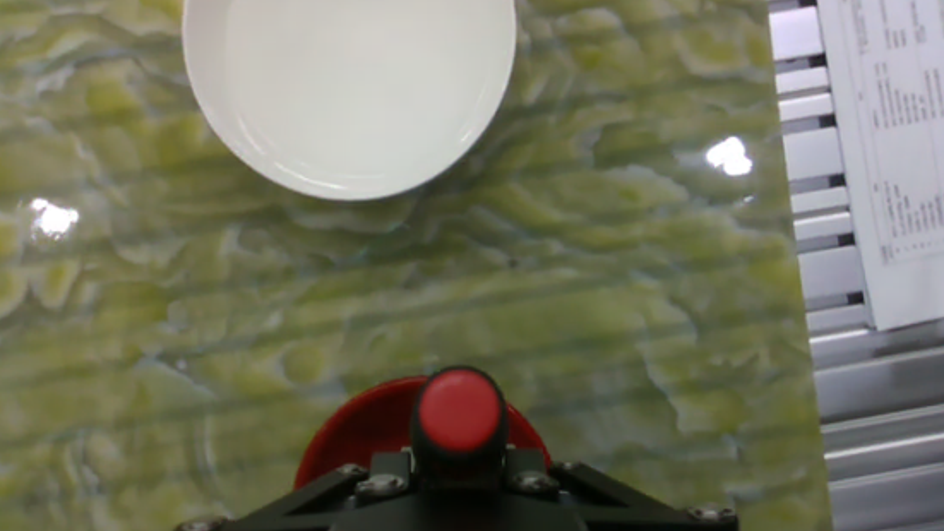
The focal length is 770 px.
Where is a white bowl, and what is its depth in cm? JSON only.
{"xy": [352, 40], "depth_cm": 48.5}
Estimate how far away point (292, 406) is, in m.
0.520
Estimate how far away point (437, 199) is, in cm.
51.4
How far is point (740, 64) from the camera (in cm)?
51.2
